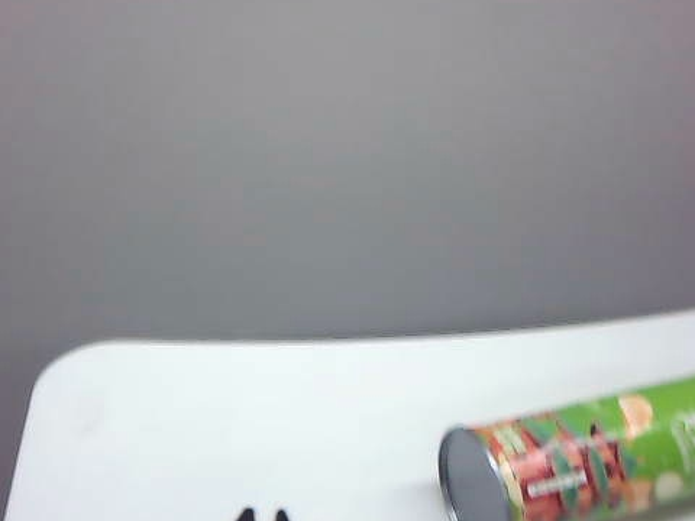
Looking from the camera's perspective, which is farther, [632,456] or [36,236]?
[36,236]

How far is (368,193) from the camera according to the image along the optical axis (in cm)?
82.6

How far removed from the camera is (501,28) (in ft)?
2.453

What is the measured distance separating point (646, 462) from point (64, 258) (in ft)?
2.224

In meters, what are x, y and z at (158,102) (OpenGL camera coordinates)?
(-0.206, 0.173, -0.714)

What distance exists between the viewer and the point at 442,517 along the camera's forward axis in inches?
14.59

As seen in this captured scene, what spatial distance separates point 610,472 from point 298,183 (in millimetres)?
536

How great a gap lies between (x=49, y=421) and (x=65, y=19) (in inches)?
17.10

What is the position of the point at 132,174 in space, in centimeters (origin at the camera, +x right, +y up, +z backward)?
(-24.8, 9.9, -75.2)

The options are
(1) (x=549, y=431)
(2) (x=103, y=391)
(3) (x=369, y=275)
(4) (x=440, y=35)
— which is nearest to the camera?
(1) (x=549, y=431)

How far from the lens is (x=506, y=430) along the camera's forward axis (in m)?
0.343

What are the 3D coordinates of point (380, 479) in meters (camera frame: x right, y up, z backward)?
(0.019, -0.130, -0.389)

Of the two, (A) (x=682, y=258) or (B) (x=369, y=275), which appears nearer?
(B) (x=369, y=275)

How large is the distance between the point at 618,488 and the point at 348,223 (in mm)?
544

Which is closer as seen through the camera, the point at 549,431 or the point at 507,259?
the point at 549,431

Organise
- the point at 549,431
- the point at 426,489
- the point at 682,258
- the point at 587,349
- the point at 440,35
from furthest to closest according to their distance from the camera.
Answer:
1. the point at 682,258
2. the point at 440,35
3. the point at 587,349
4. the point at 426,489
5. the point at 549,431

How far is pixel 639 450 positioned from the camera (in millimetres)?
351

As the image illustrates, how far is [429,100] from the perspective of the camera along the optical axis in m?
0.777

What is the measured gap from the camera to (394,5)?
2.330 ft

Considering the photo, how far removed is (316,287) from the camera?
88.8cm

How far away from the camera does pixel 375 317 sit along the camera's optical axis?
0.938m

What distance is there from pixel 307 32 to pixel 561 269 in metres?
0.504

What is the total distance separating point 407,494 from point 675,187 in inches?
28.33
